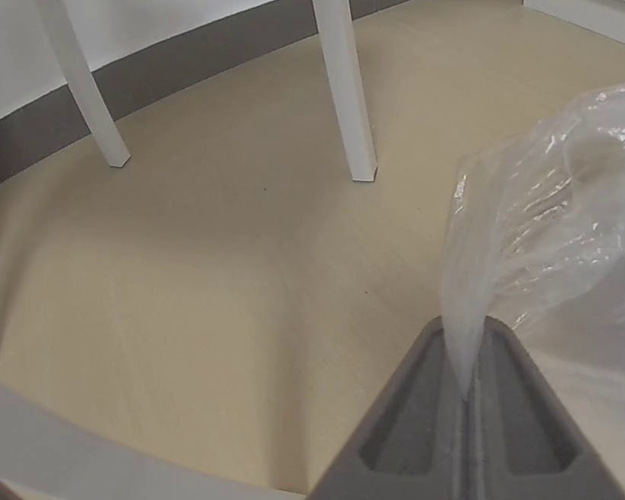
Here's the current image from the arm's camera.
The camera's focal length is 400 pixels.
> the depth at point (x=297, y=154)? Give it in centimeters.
51.0cm
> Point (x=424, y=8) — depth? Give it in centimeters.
71.0cm
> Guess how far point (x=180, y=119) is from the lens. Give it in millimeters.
625mm
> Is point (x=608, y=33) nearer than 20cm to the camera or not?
no
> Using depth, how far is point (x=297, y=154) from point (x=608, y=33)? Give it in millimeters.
609mm
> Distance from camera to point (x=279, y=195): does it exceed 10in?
yes
